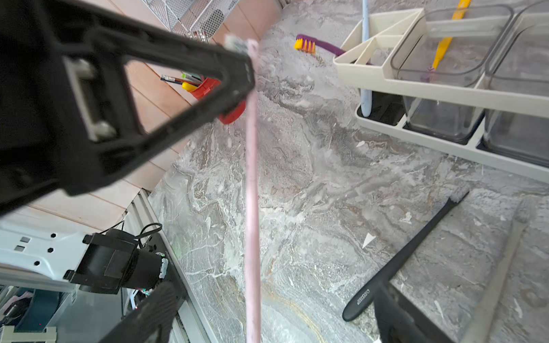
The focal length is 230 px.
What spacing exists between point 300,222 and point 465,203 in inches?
7.75

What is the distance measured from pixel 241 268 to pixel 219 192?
17.1 cm

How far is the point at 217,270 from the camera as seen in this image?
389 mm

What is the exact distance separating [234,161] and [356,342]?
1.206ft

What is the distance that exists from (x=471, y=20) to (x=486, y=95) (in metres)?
0.079

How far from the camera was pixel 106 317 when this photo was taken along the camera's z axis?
50.2 centimetres

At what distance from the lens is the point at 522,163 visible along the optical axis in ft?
0.702

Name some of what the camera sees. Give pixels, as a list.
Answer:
- pink toothbrush [253, 194]

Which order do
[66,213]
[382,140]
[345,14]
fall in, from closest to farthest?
[382,140] → [345,14] → [66,213]

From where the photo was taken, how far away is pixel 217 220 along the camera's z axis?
1.461 ft

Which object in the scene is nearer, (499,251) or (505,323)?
(505,323)

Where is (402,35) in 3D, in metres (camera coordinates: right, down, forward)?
(0.136, -0.134, 0.236)

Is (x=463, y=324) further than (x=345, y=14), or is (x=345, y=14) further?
(x=345, y=14)

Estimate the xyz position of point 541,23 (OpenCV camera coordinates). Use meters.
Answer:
(0.208, -0.107, 0.173)

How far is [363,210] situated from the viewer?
29.5cm

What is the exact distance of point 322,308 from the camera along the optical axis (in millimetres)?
271

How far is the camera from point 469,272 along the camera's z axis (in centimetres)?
21.3

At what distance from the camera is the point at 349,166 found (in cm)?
33.5
